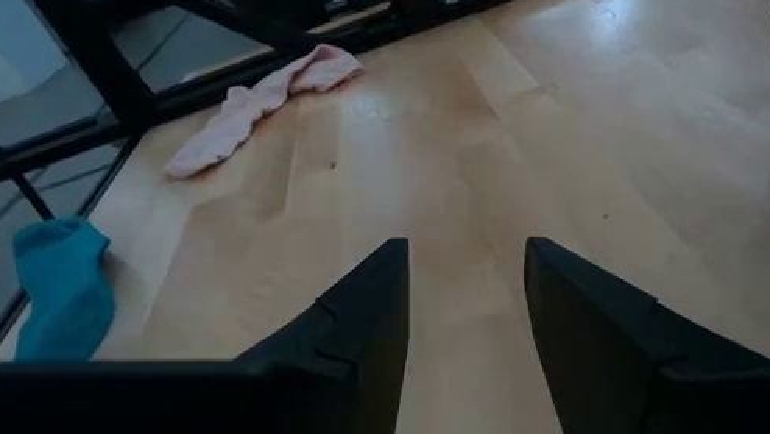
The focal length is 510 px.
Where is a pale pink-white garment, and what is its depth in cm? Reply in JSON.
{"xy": [329, 66], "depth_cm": 55.4}
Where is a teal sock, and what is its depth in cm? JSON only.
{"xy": [60, 245], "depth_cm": 37.5}
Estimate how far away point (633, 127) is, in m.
0.331
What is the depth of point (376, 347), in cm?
6.8
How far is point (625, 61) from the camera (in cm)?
40.3
